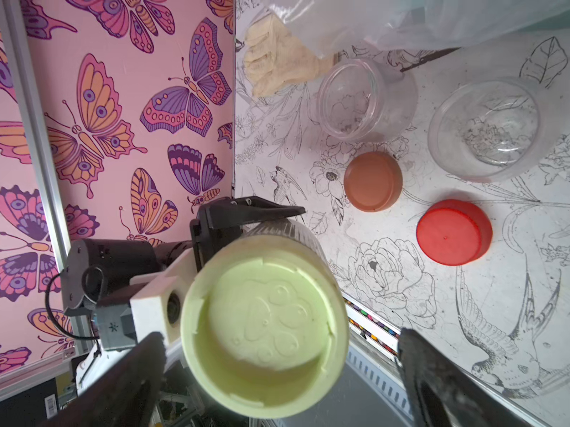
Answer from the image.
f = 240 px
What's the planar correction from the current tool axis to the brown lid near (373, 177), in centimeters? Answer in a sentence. The in-plane displacement from the gripper axis to the brown lid near (373, 177) amounts to 12.9 cm right and 2.6 cm down.
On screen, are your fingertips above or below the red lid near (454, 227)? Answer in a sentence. The fingertips appear below the red lid near (454, 227) in the image.
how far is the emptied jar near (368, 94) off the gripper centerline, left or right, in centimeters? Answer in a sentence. To be in line with the emptied jar near (368, 94), the fingertips should slide 8.8 cm right.
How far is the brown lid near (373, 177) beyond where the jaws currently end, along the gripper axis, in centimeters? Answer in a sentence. The brown lid near (373, 177) lies ahead of the gripper tips, along the gripper axis, by 26.5 cm.
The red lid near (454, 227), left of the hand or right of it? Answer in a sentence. To grasp the red lid near (454, 227), the jaws have to slide right.
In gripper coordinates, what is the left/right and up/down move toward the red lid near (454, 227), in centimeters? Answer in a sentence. The alignment correction needed for the red lid near (454, 227) in the gripper's own frame is 19.1 cm right and 4.8 cm down.
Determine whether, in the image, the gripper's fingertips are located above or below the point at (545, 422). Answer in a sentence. In the image, the gripper's fingertips are above the point at (545, 422).
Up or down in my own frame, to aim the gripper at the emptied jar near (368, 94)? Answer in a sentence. In the gripper frame, the vertical direction toward the emptied jar near (368, 94) is up.
